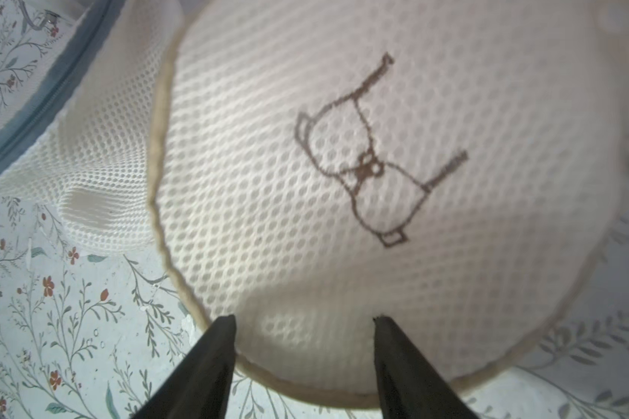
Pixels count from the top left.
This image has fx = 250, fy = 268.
Along the gripper's pointing direction, would the laundry bag located at [61, 154] lie beyond a 10 cm advance? Answer in JSON.
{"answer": false}
how about the laundry bag located at [61, 154], up or down from the gripper axis in the gripper cam? Answer in JSON.
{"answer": "up"}
Is it a move to the right to line the TCP up with the laundry bag located at [61, 154]? Answer in JSON.
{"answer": false}
